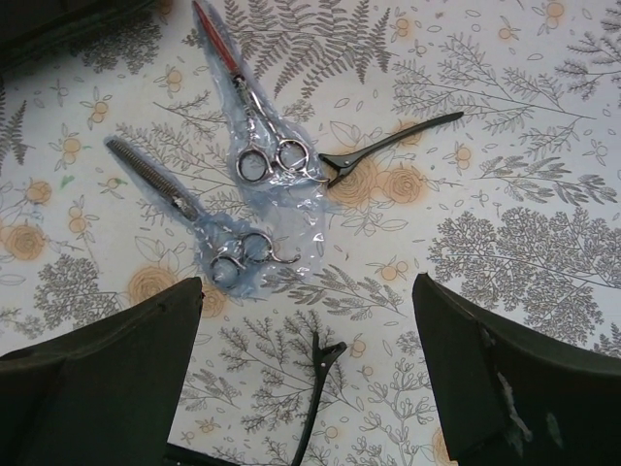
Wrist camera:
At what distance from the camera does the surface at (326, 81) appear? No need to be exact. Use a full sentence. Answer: The range from the camera to the surface at (326, 81) is 11 inches.
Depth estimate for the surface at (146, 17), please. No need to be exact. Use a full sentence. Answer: From the lens, the surface at (146, 17) is about 11 inches away.
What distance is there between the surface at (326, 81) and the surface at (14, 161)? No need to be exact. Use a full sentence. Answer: The straight-line distance between the surface at (326, 81) and the surface at (14, 161) is 10 inches.
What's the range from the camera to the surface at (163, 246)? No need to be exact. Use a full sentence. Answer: The camera sees the surface at (163, 246) at a depth of 11 inches.
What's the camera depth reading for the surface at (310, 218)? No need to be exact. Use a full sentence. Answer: The range from the camera to the surface at (310, 218) is 11 inches.
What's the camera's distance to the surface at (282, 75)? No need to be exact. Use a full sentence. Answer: In this image, the depth of the surface at (282, 75) is roughly 11 inches.
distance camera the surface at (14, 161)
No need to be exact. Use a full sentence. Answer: Seen from the camera, the surface at (14, 161) lies at a depth of 11 inches.
